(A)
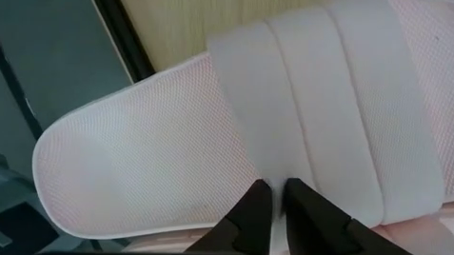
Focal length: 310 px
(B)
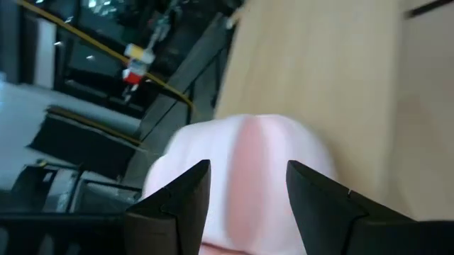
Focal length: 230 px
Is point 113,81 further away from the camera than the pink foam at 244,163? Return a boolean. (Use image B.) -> True
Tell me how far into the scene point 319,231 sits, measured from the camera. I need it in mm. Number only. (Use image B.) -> 75
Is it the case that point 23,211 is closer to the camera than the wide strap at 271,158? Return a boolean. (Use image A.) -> False
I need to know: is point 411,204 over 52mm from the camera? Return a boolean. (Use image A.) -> True
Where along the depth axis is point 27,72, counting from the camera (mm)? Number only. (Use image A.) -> 1607
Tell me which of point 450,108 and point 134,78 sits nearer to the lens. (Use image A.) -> point 450,108
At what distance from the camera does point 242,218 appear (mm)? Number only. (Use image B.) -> 124
